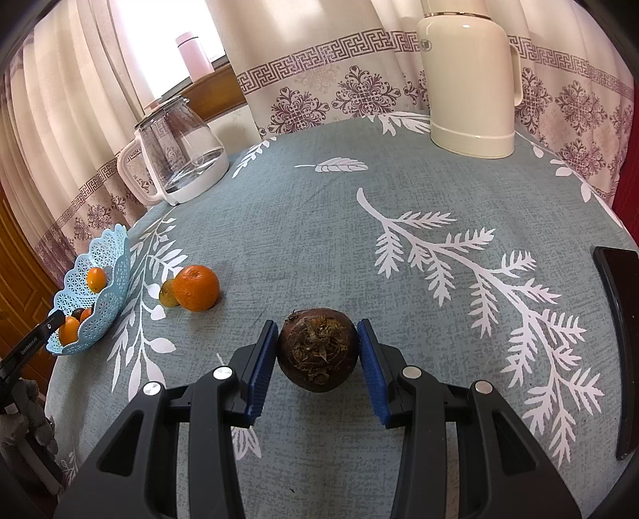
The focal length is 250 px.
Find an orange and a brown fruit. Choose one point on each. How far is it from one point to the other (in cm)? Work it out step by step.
Orange: pixel (196, 283), depth ≈ 17.5 cm
Brown fruit: pixel (318, 345), depth ≈ 10.3 cm
Difference across the image ≈ 9.7 cm
Depth difference = 17.5 - 10.3 = 7.2 cm
Total distance = √(difference across the image² + depth difference²) = √(9.7² + 7.2²) = 12.1 cm
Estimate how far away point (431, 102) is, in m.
0.24
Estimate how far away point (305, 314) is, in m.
0.12
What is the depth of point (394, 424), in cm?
6.4
